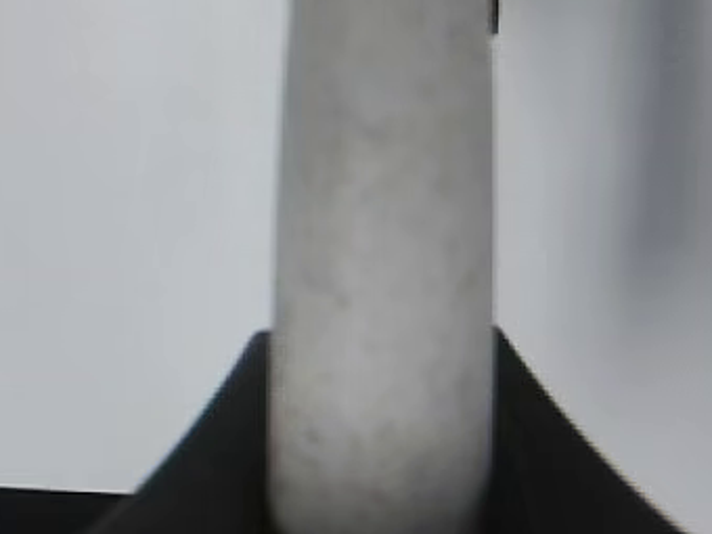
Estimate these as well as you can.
camera-to-point <130, 174> minus camera-to-point <254, 516>? Answer: 0.202 meters
Estimate how far from the lens point <61, 76> is. Answer: 0.277 meters
Depth-wise, point <45, 302> or point <633, 141>: which comes first? Answer: point <633, 141>
Determine whether point <30, 334> is located at a distance greater than 0.1 meters from the camera. Reply YES or NO. Answer: YES
Distance of point <78, 166> from the lens? Answer: 0.286 meters
